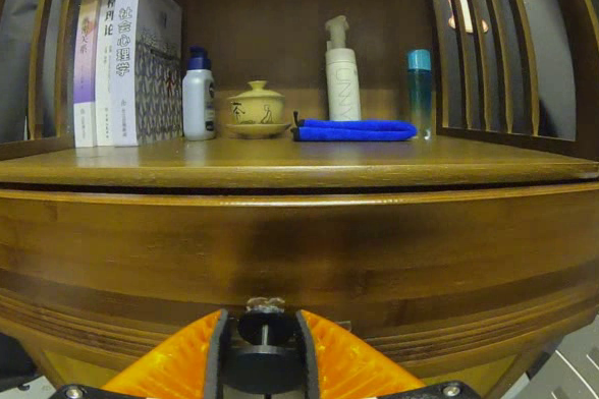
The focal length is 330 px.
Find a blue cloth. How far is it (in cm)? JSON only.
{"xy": [355, 129], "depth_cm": 35.7}
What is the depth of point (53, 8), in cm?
29.9
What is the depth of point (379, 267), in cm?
16.2
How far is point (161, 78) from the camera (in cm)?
42.7
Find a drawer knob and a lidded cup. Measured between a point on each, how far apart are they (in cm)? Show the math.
Drawer knob: pixel (262, 356), depth ≈ 11.6 cm
Lidded cup: pixel (256, 104), depth ≈ 40.7 cm
Gap across the image ≈ 18.8 cm
Depth gap = 40.7 − 11.6 = 29.1 cm
Distance = √(gap across the image² + depth gap²) = √(18.8² + 29.1²) = 34.6 cm
